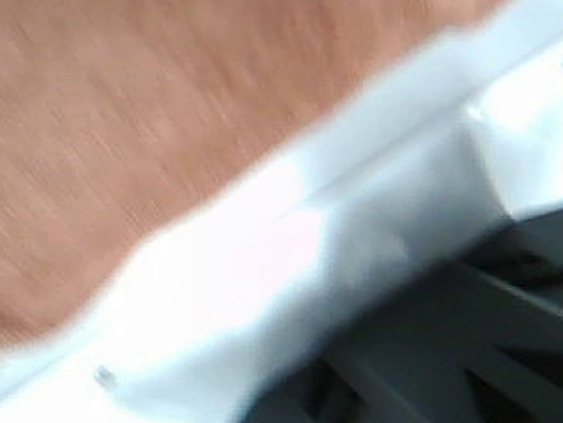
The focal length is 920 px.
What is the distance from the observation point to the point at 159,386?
18.79 inches

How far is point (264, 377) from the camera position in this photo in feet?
1.622

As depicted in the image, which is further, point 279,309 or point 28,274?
point 279,309

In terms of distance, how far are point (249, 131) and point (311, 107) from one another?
18 mm

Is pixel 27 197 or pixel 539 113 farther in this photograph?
pixel 539 113

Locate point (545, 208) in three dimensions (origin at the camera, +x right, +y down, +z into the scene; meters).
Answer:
(0.145, -0.001, 0.508)

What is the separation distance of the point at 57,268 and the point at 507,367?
0.230 metres

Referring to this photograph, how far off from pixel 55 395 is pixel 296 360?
12.7cm

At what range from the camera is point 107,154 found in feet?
0.663

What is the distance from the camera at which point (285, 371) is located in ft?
1.624

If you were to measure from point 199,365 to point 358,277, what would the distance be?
0.311 ft

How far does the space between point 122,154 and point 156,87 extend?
17 millimetres

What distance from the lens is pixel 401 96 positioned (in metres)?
0.440

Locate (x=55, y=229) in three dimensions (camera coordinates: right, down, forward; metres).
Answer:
(-0.049, 0.004, 0.200)

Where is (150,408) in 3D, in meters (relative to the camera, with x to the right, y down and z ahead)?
(-0.069, 0.104, 0.484)

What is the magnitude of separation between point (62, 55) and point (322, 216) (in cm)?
27.8

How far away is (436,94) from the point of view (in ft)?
1.468

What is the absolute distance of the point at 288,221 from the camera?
0.447 meters

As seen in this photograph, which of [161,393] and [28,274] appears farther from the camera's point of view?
[161,393]

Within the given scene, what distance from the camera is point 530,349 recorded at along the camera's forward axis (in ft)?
1.251

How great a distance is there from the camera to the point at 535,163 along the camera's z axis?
0.490m
